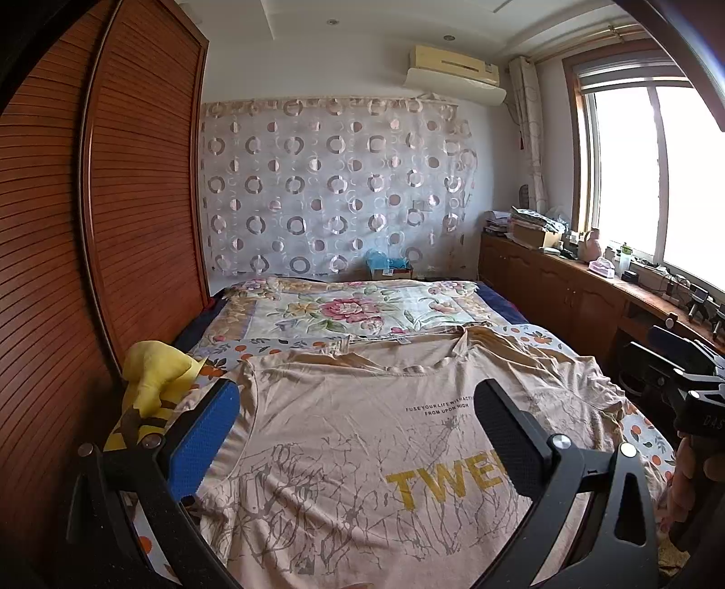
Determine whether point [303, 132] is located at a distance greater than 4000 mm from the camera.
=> No.
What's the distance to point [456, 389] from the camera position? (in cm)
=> 32.5
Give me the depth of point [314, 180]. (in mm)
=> 1831
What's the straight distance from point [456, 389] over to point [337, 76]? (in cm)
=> 214.5
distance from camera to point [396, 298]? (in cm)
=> 132.2
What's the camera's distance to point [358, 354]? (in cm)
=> 40.4
